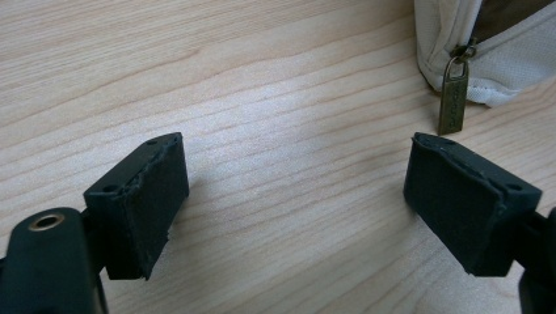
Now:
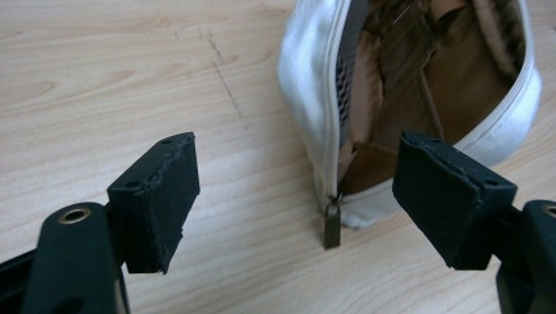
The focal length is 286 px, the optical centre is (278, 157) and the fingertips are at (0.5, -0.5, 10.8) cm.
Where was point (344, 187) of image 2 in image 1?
[480, 29]
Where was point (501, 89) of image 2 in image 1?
out of view
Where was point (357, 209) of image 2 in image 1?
[499, 68]
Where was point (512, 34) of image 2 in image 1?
out of view
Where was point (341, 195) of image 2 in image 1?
[474, 42]
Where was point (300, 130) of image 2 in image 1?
out of view
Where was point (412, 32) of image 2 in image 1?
out of view
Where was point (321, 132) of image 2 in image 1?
out of view
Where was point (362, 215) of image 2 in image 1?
[502, 79]
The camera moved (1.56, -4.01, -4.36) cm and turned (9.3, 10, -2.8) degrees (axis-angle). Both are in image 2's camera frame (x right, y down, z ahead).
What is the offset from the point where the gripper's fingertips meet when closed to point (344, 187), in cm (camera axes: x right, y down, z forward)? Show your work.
In image 1: (480, 29)
Lens distortion: small
Without the rotation = (480, 29) rotated by (-9.3, -10, 2.8) degrees = (409, 98)
Shift in y = 98 - 187 = -89 px
Pixels from centre = 98 - 157 = -59 px
Depth = (focal length * move down - pixels from centre * move ahead) / shift = (286 * (-4.01) - (-59) * (-4.36)) / (-89) = (-1146.86 - 257.24) / (-89) = -1404.1 / (-89) = 15.8 cm
Right of the camera = (x - centre x) * depth / focal length = (344 - 278) * 15.8 / 286 = 3.6 cm
Down from the camera = (y - centre y) * depth / focal length = (187 - 157) * 15.8 / 286 = 1.7 cm
From the fingertips = (right, down, depth) - fingertips = (3.6, 1.7, 15.8) - (0.5, -0.5, 10.8) = (3.1, 2.2, 5.0) cm
Would closing now pinch that exact spot? no
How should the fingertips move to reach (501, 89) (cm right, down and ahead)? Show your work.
In image 1: out of view, so can't triangulate
Depth by eye ≈ 12.1 cm
Right of the camera ≈ 9.6 cm
Down from the camera ≈ -2.9 cm
From the fingertips = (right, down, depth) - fingertips = (9.6, -2.9, 12.1) - (0.5, -0.5, 10.8) = (9.1, -2.4, 1.3) cm
Would closing now pinch that exact spot? no
